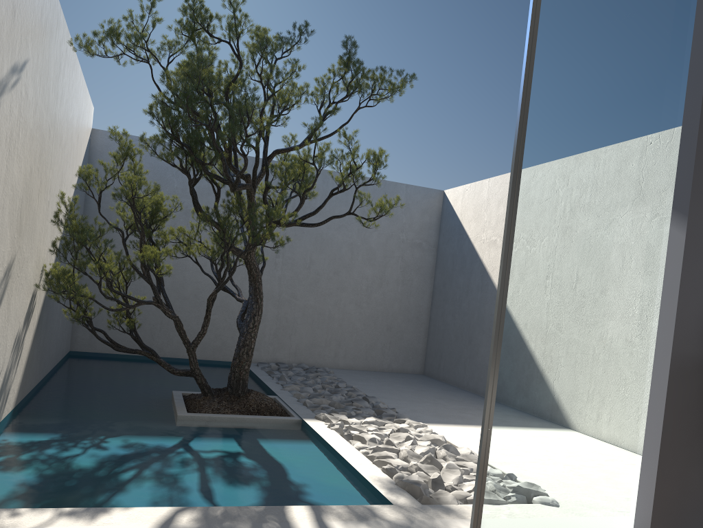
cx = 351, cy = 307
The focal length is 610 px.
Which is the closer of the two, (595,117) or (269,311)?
(595,117)

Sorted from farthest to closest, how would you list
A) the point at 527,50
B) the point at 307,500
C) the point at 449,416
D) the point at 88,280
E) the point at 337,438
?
the point at 88,280
the point at 449,416
the point at 337,438
the point at 307,500
the point at 527,50

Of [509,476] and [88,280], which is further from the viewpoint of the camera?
[88,280]

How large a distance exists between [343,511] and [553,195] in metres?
1.81

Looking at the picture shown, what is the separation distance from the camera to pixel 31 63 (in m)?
3.81

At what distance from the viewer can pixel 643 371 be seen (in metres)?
2.97

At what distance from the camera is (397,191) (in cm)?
879

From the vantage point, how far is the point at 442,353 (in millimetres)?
8576

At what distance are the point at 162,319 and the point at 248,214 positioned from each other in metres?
3.32

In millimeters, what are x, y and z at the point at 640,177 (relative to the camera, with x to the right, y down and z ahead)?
(1379, -624, 2894)

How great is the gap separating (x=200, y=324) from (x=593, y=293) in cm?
604

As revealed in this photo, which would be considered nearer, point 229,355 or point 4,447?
point 4,447

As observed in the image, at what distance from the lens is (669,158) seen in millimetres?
2942

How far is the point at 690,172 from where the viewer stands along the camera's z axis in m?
2.86

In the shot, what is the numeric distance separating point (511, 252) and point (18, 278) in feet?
10.6

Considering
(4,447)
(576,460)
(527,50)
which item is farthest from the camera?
(4,447)

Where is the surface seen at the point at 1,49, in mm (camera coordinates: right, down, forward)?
(-1780, -1310, 3085)

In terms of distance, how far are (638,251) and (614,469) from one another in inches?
41.6

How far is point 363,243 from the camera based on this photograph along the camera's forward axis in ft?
28.4

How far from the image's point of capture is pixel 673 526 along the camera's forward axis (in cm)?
293

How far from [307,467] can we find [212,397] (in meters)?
1.63

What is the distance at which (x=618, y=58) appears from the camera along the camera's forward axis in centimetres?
281

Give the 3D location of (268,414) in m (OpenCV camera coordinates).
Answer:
(-0.70, 0.90, 5.14)
